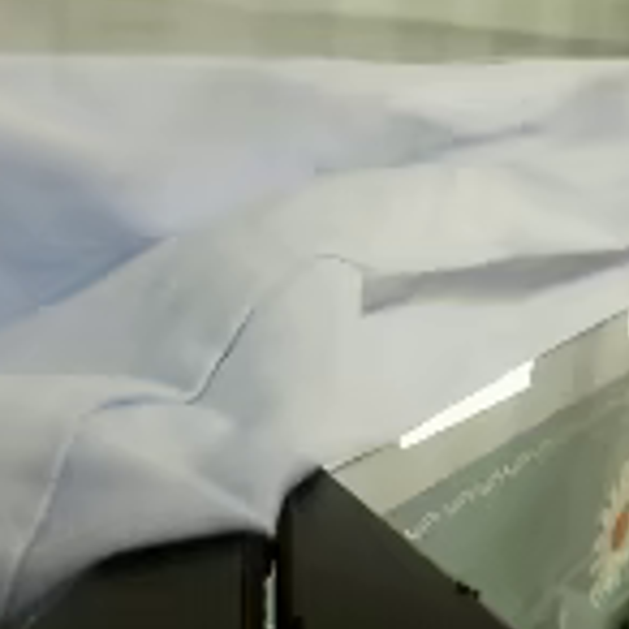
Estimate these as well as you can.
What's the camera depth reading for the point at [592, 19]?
about 515 mm
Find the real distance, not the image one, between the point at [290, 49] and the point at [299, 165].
about 37 mm
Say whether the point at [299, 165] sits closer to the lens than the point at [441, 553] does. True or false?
true
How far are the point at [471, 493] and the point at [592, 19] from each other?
about 241 mm
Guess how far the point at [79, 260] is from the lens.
about 262 mm
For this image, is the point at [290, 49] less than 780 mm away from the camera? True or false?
true
